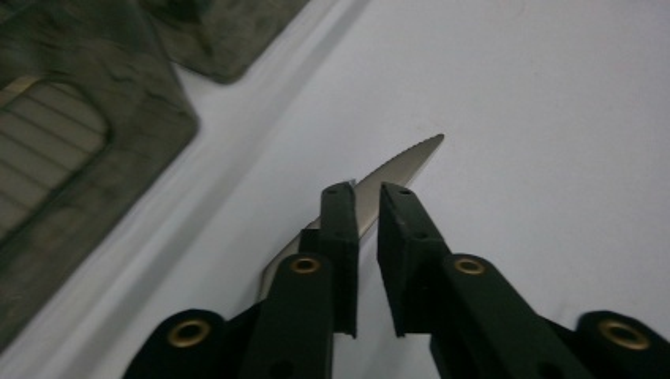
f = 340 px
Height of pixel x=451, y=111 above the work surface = 0.0 centimeters.
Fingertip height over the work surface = 2.4 centimeters.
